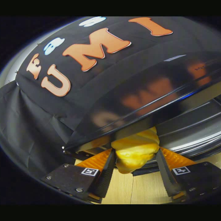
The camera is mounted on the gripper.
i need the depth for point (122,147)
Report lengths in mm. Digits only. 120
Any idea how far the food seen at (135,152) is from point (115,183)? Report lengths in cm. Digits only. 23.3
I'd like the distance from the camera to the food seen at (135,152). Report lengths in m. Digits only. 0.111
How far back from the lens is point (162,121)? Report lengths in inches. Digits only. 3.0
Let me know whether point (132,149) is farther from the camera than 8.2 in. No
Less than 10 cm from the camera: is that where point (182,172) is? Yes
